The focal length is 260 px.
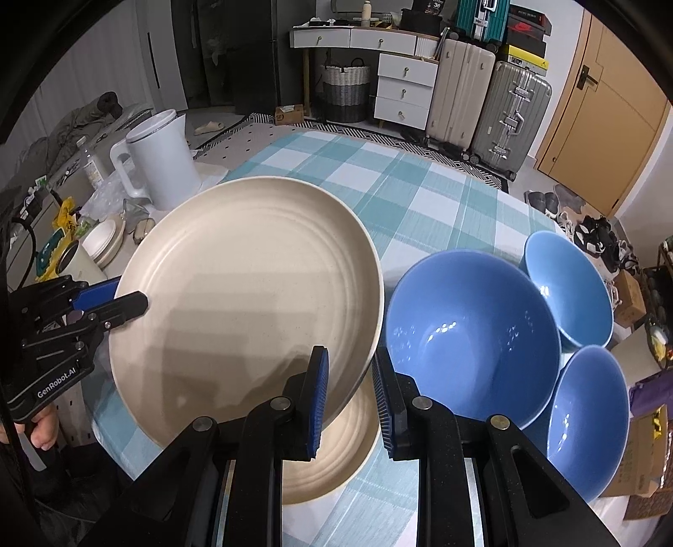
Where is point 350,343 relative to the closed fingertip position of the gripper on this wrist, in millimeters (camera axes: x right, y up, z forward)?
(0, 7, 15)

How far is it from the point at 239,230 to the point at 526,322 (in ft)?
0.945

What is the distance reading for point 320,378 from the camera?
0.293ft

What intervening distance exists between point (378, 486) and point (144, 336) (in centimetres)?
25.0

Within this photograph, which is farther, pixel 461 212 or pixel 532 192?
pixel 532 192

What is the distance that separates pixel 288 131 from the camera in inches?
61.40

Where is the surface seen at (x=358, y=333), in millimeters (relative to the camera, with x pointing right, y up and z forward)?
(5, -24, 143)

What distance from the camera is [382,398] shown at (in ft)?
0.275

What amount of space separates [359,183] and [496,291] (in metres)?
0.299

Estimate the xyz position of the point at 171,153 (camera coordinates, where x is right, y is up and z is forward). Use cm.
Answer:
(-41.3, 31.8, 43.0)

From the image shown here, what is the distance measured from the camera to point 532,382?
0.634 feet

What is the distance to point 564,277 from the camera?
0.980 ft

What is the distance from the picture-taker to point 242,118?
1.747m

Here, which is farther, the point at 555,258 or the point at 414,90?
the point at 414,90

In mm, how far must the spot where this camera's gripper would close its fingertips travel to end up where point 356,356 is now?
7

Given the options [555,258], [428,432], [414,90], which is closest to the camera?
[428,432]

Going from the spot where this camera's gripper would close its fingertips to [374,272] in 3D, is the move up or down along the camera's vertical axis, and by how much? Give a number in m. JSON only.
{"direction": "up", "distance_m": 0.047}

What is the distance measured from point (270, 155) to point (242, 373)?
1.558 ft

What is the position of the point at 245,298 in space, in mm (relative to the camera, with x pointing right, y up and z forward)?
(-67, -6, 158)

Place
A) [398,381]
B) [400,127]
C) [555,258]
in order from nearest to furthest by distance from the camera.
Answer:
1. [398,381]
2. [555,258]
3. [400,127]

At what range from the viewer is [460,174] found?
1.593ft

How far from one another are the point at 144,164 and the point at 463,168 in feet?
5.555

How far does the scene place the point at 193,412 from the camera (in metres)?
0.127

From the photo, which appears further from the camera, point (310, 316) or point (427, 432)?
point (310, 316)

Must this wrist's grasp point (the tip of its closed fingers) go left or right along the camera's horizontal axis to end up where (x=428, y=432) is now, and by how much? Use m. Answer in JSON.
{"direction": "right", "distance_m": 0.021}

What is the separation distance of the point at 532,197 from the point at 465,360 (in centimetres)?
162.6

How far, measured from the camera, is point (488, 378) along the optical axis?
9.92 inches
